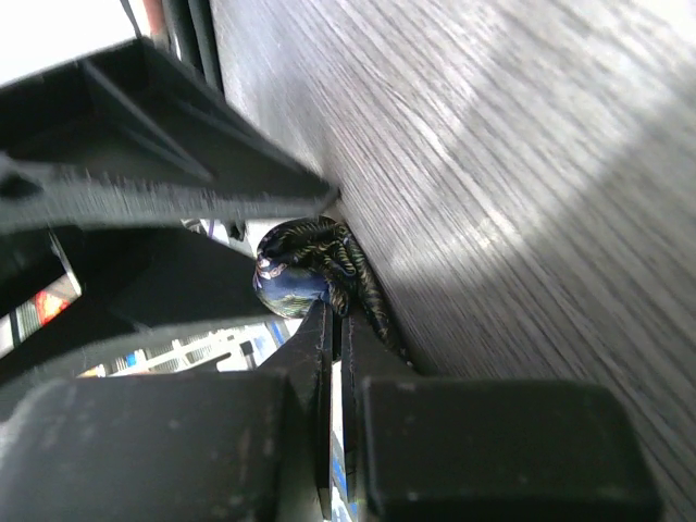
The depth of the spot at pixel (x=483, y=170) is 7.1 centimeters.
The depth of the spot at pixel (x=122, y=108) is 12.4 centimeters.
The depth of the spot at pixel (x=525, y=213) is 6.6 centimeters.
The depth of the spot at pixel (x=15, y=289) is 16.0 centimeters.
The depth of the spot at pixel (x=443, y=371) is 11.1 centimeters.
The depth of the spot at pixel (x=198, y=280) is 17.5 centimeters.
